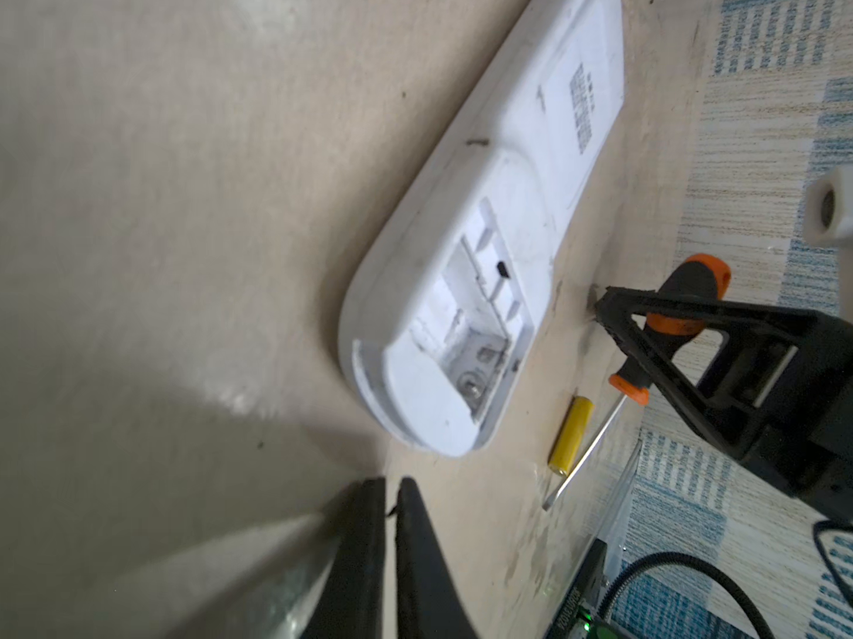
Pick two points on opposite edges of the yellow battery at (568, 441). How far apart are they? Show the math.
Actual size ≈ 4.1 cm
Edges: (557, 472), (585, 397)
Size in the image = √((585 − 557)² + (472 − 397)²) = 80 px
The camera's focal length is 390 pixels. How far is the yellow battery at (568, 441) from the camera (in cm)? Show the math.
Depth = focal length × actual size / size in the image = 390 × 4.1 / 80 = 20.0 cm
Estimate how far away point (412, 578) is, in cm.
6.5
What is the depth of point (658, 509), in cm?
54.0
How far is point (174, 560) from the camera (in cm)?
6.2
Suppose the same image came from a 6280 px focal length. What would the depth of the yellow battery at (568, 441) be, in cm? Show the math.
Depth = focal length × actual size / size in the image = 6280 × 4.1 / 80 = 321.8 cm
